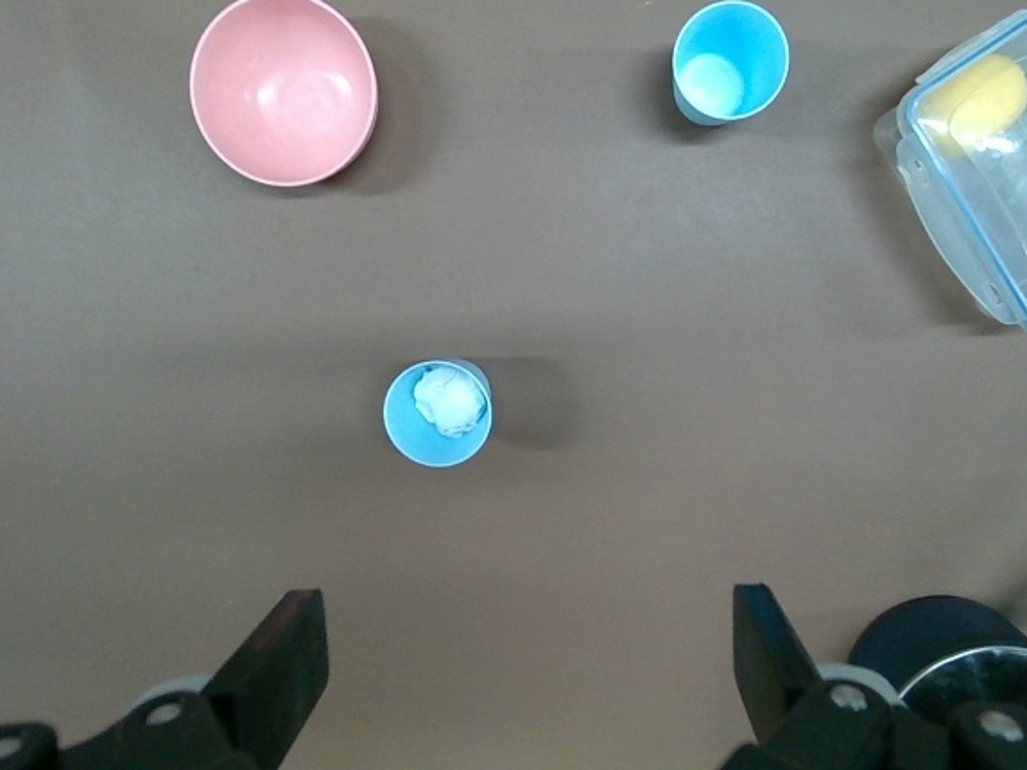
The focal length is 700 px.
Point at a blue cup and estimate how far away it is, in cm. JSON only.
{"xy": [730, 52], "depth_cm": 51.2}
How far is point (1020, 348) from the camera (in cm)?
55.0
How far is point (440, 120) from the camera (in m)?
0.538
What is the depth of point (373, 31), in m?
0.530
